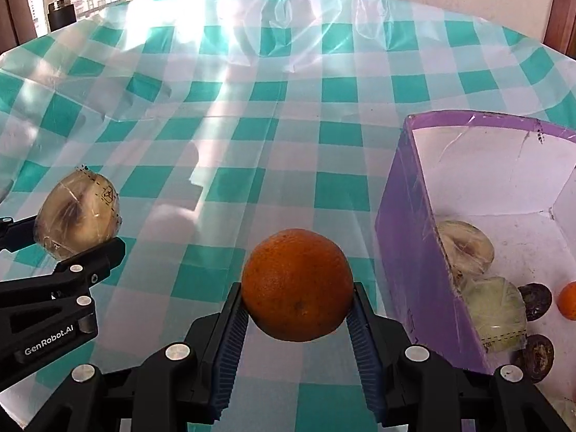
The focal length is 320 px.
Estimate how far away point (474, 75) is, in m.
0.413
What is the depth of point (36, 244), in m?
0.275
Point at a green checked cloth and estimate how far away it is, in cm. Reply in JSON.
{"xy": [235, 116], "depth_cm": 44.0}
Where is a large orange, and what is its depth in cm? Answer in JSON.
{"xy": [295, 276], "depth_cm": 9.7}
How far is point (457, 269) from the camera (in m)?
0.228
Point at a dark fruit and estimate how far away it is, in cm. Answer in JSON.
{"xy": [535, 294], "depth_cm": 21.3}
